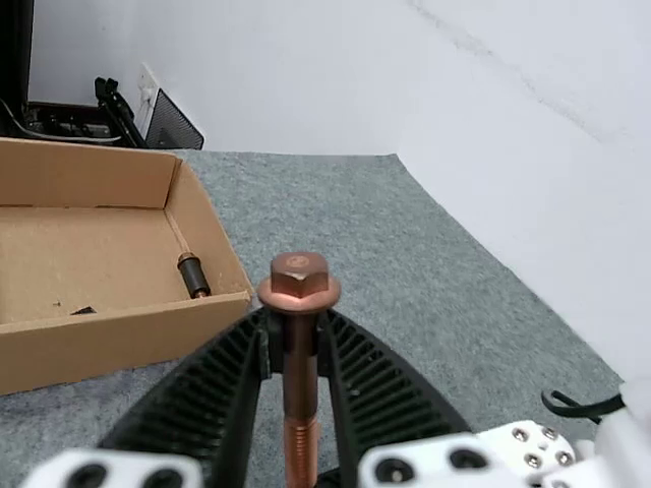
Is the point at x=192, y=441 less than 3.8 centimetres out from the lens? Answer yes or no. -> No.
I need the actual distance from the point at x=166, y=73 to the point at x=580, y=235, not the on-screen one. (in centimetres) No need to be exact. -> Roughly 110 centimetres.
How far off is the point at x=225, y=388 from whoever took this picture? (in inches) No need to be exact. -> Roughly 4 inches.
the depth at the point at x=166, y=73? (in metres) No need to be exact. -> Roughly 1.26 metres.
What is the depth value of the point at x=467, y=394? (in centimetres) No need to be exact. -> Roughly 45 centimetres.
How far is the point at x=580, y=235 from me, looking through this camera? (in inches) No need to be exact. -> Roughly 22 inches.
